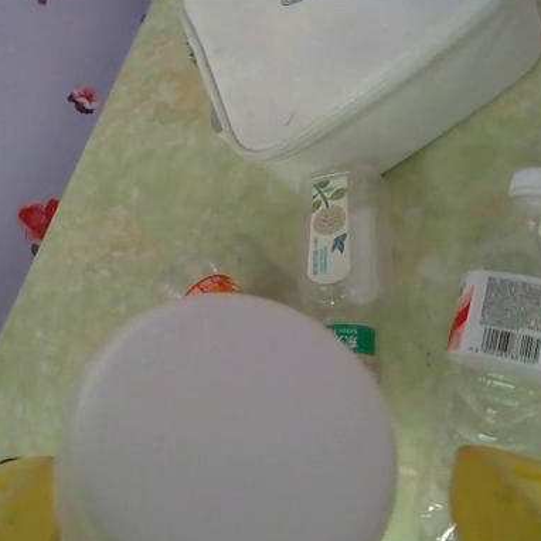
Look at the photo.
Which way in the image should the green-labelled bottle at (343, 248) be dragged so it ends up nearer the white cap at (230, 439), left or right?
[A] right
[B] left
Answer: [B]
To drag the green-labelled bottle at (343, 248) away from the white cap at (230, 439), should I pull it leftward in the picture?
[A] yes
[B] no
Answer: [B]
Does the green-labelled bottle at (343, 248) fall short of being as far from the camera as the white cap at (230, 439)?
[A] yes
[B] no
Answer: [B]
